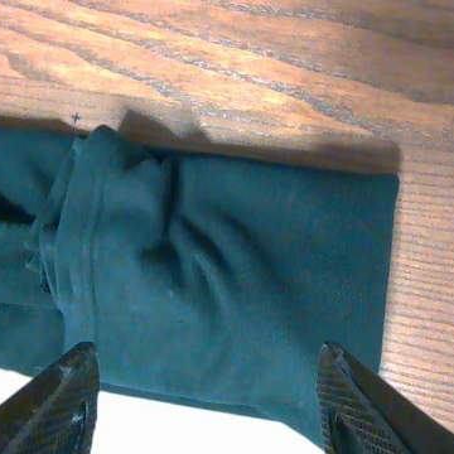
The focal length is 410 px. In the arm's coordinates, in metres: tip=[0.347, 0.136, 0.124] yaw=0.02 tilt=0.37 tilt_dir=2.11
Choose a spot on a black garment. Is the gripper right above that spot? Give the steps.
Black garment: pixel (206, 259)
Spot straight below the gripper: (252, 268)
Offset right in the picture ≈ -0.024 m
Offset up in the picture ≈ 0.004 m
Picture right, in the arm's axes = (cos(yaw), sin(yaw)) = (cos(0.02), sin(0.02)) = (1.000, 0.020)
Picture up, in the arm's axes = (-sin(yaw), cos(yaw)) = (-0.020, 1.000)
Move = offset right × picture right + offset up × picture up = -0.024 × (1.000, 0.020) + 0.004 × (-0.020, 1.000) = (-0.024, 0.004) m
Goal = tip + move = (0.347, 0.136) + (-0.024, 0.004) = (0.323, 0.140) m
Distance to move = √((-0.024)² + 0.004²) = 0.024 m
Lined up (within 0.02 m)? 0.024 ≥ 0.02, so no
